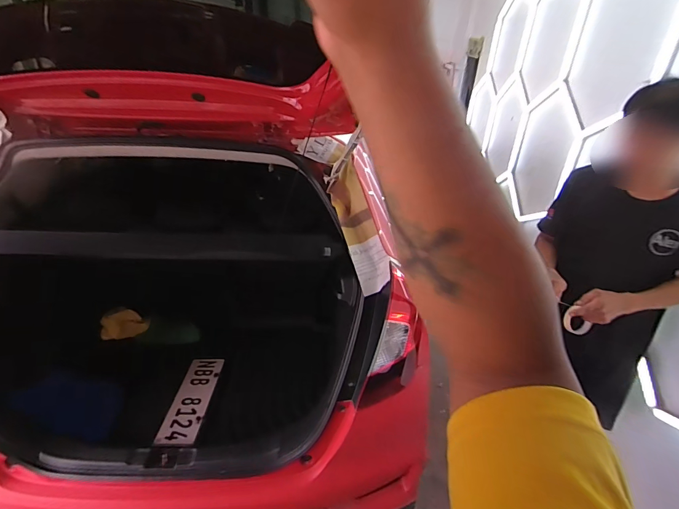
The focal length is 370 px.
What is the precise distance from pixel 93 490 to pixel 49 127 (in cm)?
105.4

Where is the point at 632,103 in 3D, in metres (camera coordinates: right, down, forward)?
(0.846, -0.436, 1.070)

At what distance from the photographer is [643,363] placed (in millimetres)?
1415

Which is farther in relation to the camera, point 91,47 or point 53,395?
point 53,395

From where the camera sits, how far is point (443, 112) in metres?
0.191

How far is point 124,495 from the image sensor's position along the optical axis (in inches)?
44.29

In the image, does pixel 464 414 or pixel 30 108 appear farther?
pixel 30 108

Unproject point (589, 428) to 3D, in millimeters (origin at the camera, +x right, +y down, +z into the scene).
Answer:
(157, 109, 232)

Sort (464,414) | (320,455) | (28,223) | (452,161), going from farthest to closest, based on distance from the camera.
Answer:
(28,223)
(320,455)
(464,414)
(452,161)

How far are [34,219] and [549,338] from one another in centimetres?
167.1

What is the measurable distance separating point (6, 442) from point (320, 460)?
0.889 m

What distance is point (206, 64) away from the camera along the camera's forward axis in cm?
95.3

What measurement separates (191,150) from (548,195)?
88.83 inches

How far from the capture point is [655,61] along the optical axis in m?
1.673

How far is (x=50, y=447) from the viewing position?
107.8 centimetres

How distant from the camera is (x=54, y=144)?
1.023 metres

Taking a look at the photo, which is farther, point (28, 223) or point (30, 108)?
point (28, 223)

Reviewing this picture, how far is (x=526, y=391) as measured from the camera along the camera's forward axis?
241 millimetres

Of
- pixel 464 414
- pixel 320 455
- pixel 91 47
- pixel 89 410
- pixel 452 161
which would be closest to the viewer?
pixel 452 161

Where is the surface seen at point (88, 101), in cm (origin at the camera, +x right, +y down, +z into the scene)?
(-64.8, -39.4, 95.6)

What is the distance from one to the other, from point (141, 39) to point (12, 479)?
1.278 meters

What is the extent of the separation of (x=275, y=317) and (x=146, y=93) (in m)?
1.166

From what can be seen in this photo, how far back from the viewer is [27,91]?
0.921 m
